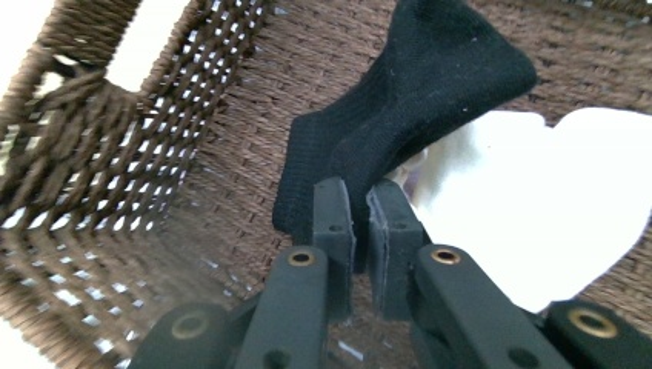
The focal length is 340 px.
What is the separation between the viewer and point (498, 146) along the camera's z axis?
0.14 meters

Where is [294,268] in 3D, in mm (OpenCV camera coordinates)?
(-6, 17, 69)

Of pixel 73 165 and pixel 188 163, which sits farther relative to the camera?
pixel 188 163

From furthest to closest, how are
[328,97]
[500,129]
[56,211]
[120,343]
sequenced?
[328,97]
[56,211]
[500,129]
[120,343]

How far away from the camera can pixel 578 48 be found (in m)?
0.19

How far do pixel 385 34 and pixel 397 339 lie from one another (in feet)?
0.62

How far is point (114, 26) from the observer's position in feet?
0.50

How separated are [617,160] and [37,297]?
0.801ft

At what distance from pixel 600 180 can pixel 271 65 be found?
203 mm

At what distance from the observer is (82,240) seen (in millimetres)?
169

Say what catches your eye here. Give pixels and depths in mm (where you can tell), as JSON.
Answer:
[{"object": "brown woven basket", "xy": [114, 191], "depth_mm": 186}, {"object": "black sock", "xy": [408, 99]}]

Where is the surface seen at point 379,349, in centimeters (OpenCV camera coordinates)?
(3.0, 9.2, 18.4)

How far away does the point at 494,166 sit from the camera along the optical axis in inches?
5.73

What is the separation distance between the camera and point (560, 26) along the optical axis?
7.66 inches

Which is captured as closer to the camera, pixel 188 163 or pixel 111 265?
pixel 111 265

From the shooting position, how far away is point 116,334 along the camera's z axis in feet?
0.40

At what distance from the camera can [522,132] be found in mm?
143

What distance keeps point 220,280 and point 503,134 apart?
0.595 feet
